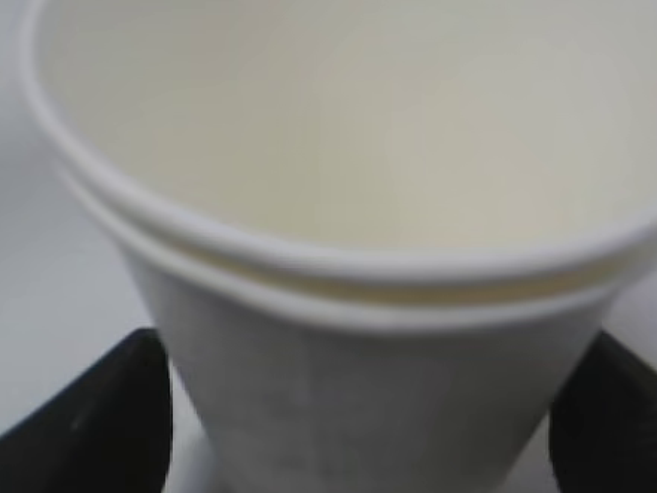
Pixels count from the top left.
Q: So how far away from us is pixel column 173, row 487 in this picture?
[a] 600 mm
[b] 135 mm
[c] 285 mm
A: b
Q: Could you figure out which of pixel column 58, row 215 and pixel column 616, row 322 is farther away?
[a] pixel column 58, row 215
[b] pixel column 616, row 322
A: a
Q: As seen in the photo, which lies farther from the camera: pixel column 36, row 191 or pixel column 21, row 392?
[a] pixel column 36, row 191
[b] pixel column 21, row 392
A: a
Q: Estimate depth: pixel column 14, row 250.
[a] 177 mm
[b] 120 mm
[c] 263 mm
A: a
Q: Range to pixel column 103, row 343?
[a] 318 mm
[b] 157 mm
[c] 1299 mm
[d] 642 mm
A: b
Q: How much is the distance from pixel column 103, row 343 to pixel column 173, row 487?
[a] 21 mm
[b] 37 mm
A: b
